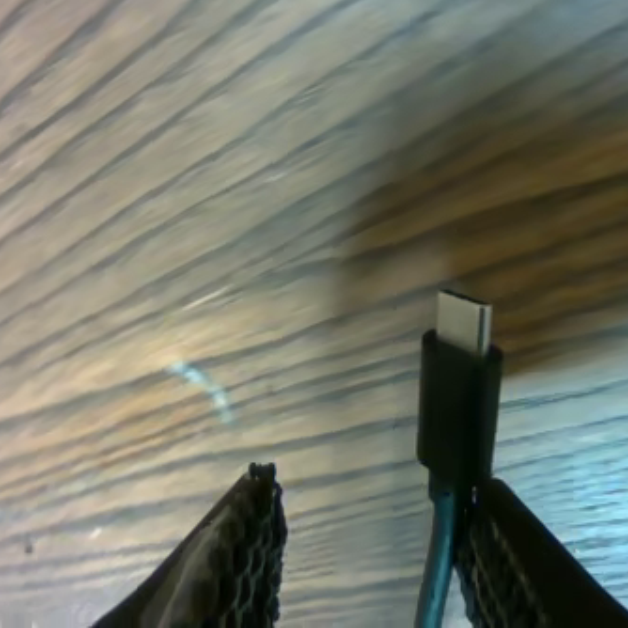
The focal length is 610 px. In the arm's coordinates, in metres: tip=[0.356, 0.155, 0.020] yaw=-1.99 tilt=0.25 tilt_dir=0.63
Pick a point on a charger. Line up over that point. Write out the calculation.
Charger: at (461, 393)
Going straight down, the gripper lands at: (411, 440)
Gap right in the picture ≈ 0.010 m
Gap up in the picture ≈ 0.015 m
Picture right, in the arm's axes = (cos(yaw), sin(yaw)) = (cos(-1.99), sin(-1.99)) = (-0.407, -0.913)
Picture up, in the arm's axes = (-sin(yaw), cos(yaw)) = (0.913, -0.407)
Move = gap right * picture right + gap up * picture up = 0.010 * (-0.407, -0.913) + 0.015 * (0.913, -0.407) = (0.010, -0.015) m
New position = tip + move = (0.356, 0.155) + (0.010, -0.015) = (0.366, 0.140) m
Distance to move = sqrt(0.010^2 + (-0.015)^2) = 0.018 m
Lined up before moving (within 0.02 m)? 0.018 < 0.02, so yes
